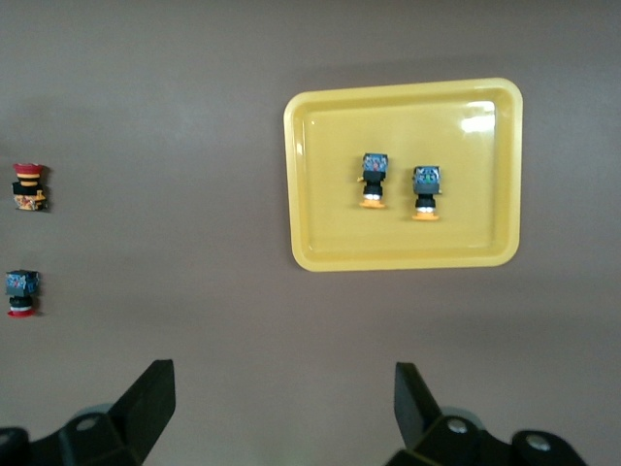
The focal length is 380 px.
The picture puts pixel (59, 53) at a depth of 591 mm.
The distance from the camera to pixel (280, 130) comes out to 576 mm.
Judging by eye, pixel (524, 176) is 549 mm from the camera.
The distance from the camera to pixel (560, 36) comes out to 517 mm.
